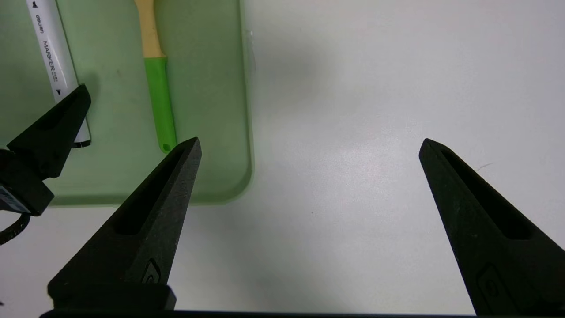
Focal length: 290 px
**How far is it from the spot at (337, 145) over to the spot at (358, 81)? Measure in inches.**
2.2 inches

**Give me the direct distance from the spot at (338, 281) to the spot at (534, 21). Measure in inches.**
10.8 inches

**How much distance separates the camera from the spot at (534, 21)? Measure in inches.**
8.6 inches

